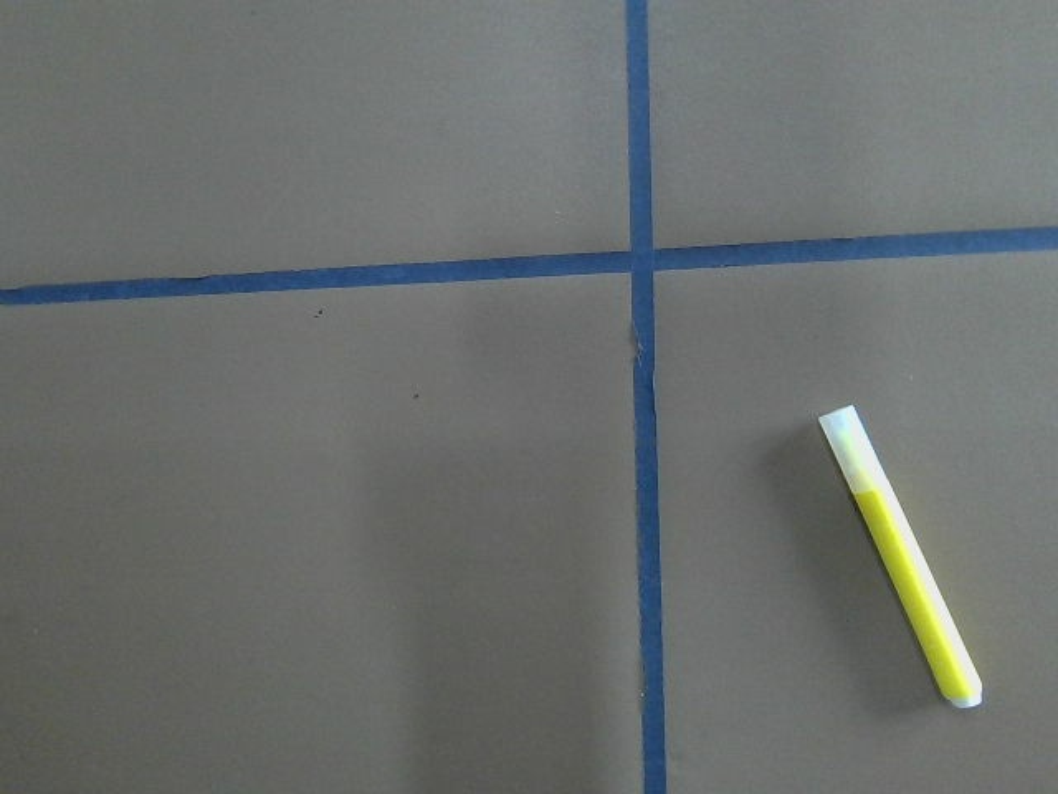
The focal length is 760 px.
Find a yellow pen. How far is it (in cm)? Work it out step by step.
Position in the image: (901, 559)
Opposite edges: (836, 411), (969, 707)
Apparent size = sqrt((969 - 836)^2 + (707 - 411)^2) = 325 px
Real size: about 13.3 cm
Distance = focal length * real size / apparent size = 760 * 13.3 / 325 = 31.1 cm
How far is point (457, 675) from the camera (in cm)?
35.9
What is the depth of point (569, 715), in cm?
35.0
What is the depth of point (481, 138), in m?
0.370
